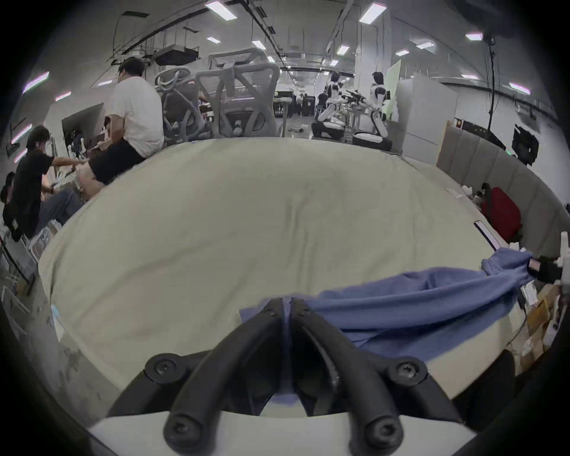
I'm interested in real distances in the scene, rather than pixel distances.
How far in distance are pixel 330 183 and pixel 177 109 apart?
150.6 centimetres

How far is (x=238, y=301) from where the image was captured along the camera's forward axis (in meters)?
0.189

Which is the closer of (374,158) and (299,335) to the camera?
(299,335)

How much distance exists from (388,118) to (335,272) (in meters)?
3.710

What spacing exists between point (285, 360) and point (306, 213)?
27.9 cm

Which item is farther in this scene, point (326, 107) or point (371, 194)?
point (326, 107)

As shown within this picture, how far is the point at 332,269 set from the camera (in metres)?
0.232

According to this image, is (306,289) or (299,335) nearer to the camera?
(299,335)

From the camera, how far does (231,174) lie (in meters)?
0.473

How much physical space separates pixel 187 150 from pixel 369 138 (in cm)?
276.0

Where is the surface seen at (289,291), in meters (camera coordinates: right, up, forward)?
(0.004, -0.079, 0.204)

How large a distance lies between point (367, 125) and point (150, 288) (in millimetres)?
3936

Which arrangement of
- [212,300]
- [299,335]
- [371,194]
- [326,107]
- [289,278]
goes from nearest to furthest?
1. [299,335]
2. [212,300]
3. [289,278]
4. [371,194]
5. [326,107]

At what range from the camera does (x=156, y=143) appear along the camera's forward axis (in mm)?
885

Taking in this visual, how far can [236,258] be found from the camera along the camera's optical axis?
0.787ft

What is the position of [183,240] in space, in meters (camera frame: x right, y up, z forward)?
(-0.179, -0.020, 0.261)

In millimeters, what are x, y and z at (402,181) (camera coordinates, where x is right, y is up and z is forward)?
(437, 176, 522)

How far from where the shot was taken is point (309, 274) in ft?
0.739

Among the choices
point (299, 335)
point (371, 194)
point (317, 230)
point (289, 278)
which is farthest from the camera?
point (371, 194)

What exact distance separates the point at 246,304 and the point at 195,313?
0.065 m

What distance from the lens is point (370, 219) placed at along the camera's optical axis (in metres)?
0.331

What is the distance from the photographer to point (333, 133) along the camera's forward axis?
312.1cm

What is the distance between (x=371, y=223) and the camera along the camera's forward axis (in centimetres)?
31.9
